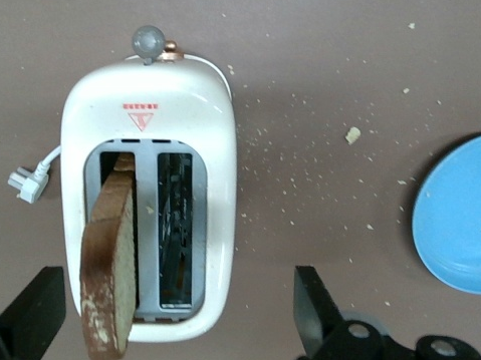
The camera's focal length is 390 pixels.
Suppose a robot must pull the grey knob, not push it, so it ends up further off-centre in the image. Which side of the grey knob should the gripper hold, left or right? left
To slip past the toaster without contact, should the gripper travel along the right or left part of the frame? right
